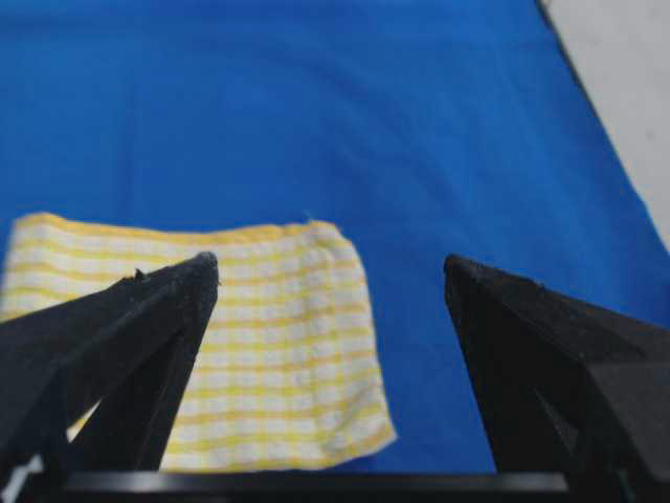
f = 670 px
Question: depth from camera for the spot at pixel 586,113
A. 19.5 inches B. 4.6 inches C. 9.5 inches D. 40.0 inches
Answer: A

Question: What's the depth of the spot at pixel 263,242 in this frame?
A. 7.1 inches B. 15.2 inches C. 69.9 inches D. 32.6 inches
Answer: B

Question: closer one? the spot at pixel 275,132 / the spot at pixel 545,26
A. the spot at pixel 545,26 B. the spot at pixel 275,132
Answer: B

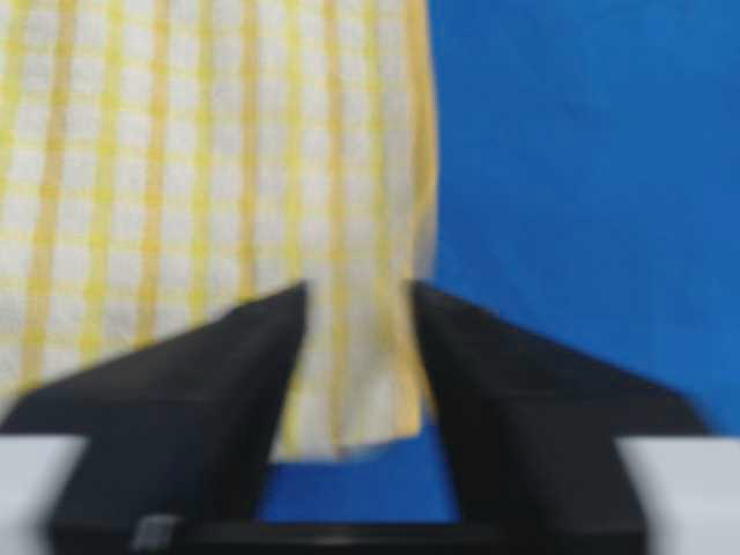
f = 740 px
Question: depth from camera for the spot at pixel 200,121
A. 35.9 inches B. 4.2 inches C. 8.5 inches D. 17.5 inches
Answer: C

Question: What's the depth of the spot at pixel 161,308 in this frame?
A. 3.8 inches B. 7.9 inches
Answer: B

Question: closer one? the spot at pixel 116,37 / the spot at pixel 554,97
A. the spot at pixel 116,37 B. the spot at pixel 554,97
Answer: A

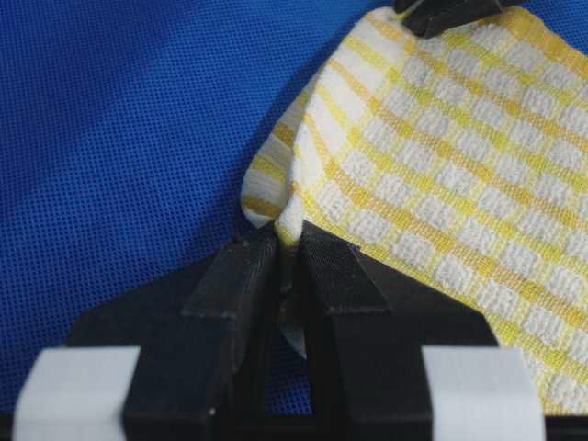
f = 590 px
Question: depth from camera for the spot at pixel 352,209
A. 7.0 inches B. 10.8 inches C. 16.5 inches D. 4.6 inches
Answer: A

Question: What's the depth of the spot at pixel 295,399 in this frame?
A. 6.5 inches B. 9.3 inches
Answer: A

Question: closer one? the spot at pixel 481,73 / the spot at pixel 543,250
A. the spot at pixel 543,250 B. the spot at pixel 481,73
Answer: A

